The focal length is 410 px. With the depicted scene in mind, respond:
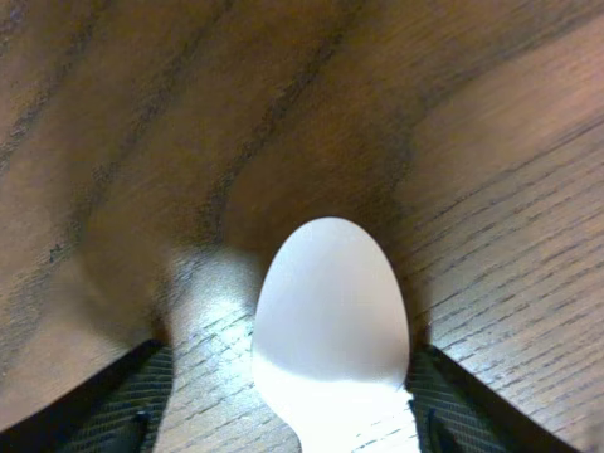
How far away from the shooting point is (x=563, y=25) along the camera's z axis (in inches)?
2.82

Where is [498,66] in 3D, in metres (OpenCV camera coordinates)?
(0.035, -0.029, 0.074)

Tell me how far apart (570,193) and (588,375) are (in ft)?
0.15

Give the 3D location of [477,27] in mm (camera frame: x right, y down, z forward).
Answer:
(31, -35, 72)

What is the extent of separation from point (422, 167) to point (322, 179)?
0.02m

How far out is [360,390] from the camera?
0.315 feet

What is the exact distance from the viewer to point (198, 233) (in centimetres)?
8.4

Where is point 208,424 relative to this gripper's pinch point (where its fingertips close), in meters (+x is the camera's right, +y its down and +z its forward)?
(-0.020, 0.016, 0.007)

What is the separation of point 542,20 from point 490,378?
0.08 m

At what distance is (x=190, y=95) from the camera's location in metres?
0.07

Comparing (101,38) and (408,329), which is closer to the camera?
(101,38)

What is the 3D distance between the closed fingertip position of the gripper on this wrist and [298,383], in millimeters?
3

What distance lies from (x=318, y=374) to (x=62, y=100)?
0.08 m

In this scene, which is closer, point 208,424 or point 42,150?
point 42,150

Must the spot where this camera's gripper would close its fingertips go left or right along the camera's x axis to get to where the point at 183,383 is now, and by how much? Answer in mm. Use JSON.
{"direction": "left", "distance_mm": 25}

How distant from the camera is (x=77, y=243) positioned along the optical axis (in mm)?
85

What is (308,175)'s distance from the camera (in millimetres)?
80

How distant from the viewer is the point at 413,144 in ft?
0.26

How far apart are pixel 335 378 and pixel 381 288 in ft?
0.08

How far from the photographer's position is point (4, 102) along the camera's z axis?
0.07 m

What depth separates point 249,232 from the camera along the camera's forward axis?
0.08 metres

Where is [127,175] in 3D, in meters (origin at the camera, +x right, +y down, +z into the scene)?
(-0.035, -0.010, 0.080)

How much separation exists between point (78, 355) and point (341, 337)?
0.205 feet
